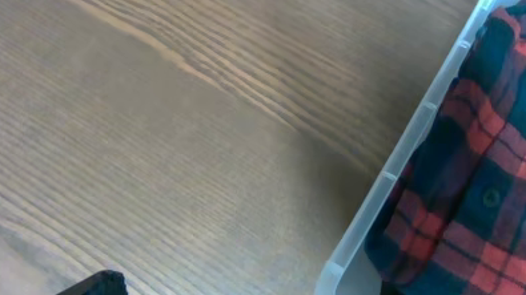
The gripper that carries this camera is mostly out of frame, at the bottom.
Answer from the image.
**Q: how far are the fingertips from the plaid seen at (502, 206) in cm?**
approximately 18 centimetres

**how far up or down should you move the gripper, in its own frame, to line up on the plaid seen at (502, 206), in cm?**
down by 7 centimetres

